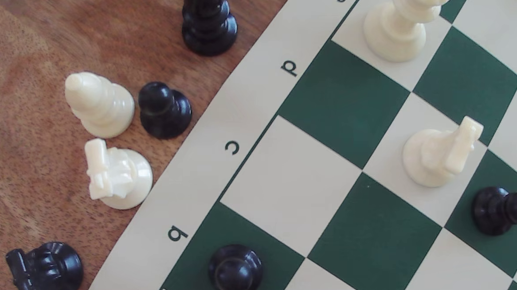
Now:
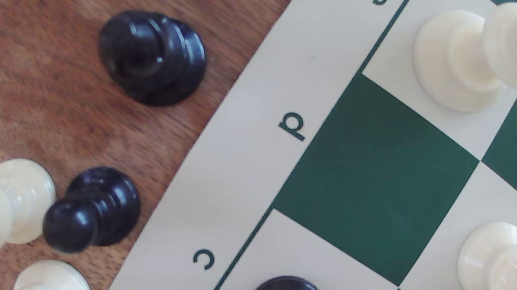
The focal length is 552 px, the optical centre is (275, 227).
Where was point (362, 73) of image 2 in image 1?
[331, 39]
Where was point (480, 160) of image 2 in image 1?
[412, 91]
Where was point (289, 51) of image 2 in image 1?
[287, 26]
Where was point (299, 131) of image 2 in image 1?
[293, 71]
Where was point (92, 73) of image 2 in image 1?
[166, 36]
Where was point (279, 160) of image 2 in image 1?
[280, 88]
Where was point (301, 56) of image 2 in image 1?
[294, 30]
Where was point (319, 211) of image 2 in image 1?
[305, 119]
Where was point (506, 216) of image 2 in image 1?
[432, 129]
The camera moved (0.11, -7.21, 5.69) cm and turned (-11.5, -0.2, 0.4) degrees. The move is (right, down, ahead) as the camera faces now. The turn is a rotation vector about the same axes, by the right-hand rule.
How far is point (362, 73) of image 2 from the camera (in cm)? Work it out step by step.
Match in image 1: (331, 39)
Lens distortion: too large to triangulate
Depth by eye ≈ 11.8 cm
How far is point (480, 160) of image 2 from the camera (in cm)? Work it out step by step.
Match in image 1: (412, 91)
Lens distortion: too large to triangulate
Depth by eye ≈ 12.3 cm
